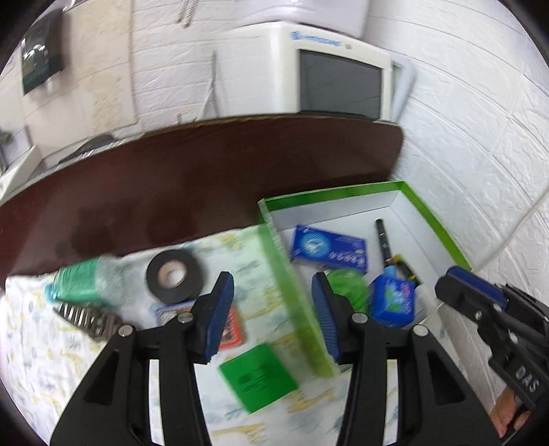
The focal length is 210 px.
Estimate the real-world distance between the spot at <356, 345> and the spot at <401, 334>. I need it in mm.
19
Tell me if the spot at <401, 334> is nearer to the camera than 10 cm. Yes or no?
yes
